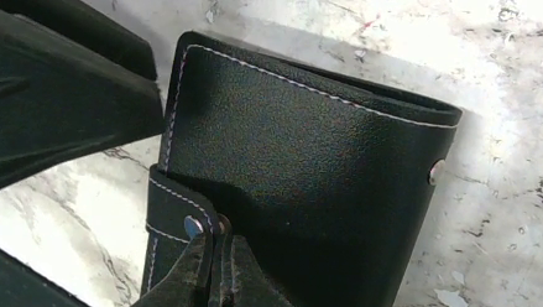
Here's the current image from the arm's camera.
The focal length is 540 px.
Please verify whether the lens is less than 9 centimeters from point (194, 103).
(A) No
(B) Yes
(A)
Distance of point (0, 42) from the lens?
(A) 11.3 centimeters
(B) 5.7 centimeters
(A)
Kindly provide the distance between point (0, 42) and point (502, 129).
(A) 11.8 centimeters
(B) 6.6 centimeters
(C) 3.7 centimeters
(A)
Is point (111, 1) farther from the camera than point (513, 105)?
(A) Yes
(B) No
(A)
Which one's nearer, point (353, 269) or point (10, 256)?
(A) point (353, 269)
(B) point (10, 256)
(A)
How far does point (502, 129) lie from the point of view of this shot?
(A) 13.5 centimeters
(B) 3.3 centimeters
(C) 6.6 centimeters
(D) 1.6 centimeters
(A)
